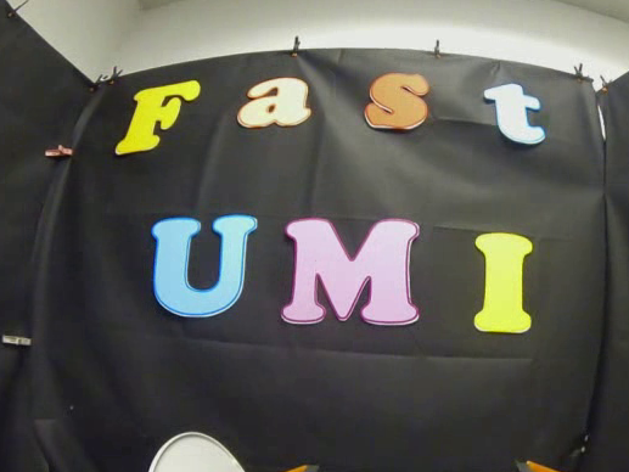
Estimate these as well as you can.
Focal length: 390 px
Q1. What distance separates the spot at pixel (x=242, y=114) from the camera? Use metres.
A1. I'd say 1.276 m.

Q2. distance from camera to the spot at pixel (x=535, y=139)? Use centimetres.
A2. That's 110.5 cm.

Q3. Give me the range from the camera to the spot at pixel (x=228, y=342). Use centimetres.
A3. It's about 106.4 cm away.

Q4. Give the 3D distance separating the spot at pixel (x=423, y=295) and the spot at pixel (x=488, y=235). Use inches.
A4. I'd say 10.7 in.

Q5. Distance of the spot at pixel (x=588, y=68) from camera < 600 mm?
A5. No.

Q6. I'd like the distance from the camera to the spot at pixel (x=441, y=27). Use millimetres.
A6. 1337 mm, roughly.

